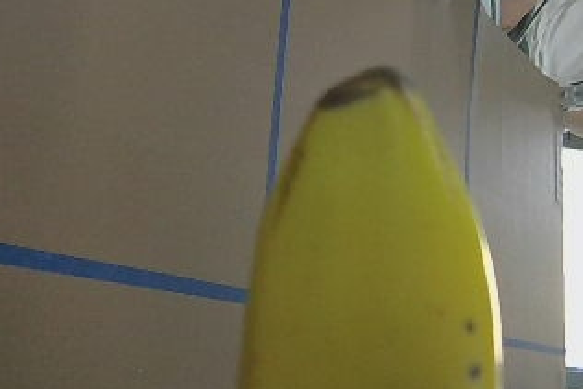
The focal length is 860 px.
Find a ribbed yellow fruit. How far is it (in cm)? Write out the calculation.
Location: (371, 349)
Edges: (248, 306), (497, 306)
Span in the image = 497 − 248 = 249 px
True span ≈ 3.5 cm
Depth = focal length × true span / span in the image = 860 × 3.5 / 249 = 12.1 cm
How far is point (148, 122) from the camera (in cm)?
52.4
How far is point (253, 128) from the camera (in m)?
0.620
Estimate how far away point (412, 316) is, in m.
0.114
